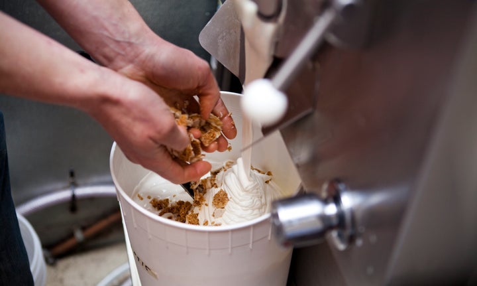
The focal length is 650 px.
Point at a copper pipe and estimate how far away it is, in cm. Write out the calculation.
Location: (85, 233)
Edge pixels: (51, 253), (120, 214)
Size in the image = sqrt((120 - 51)^2 + (253 - 214)^2) = 79 px
Actual size ≈ 16.0 cm
Distance = focal length * actual size / size in the image = 650 * 16.0 / 79 = 131.6 cm
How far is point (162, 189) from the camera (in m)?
0.921
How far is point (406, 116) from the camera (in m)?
0.508
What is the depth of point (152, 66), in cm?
81.3
